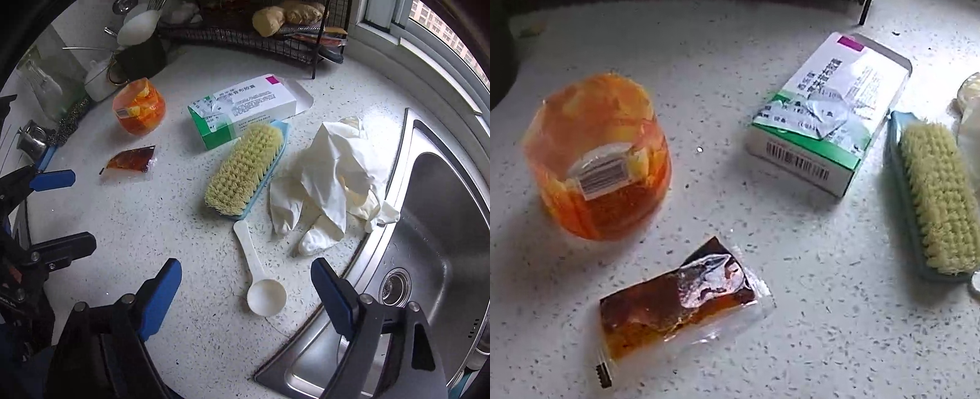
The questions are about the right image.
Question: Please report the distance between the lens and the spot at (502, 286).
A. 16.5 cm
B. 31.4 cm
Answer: A.

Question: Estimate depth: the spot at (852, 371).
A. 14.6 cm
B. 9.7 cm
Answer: A.

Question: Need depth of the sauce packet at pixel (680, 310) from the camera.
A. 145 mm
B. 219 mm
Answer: A.

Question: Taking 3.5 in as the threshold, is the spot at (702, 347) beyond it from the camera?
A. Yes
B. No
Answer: A.

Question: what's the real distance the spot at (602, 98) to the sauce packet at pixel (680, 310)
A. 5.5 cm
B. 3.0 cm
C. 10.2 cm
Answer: C.

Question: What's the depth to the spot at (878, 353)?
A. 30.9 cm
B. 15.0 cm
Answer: B.

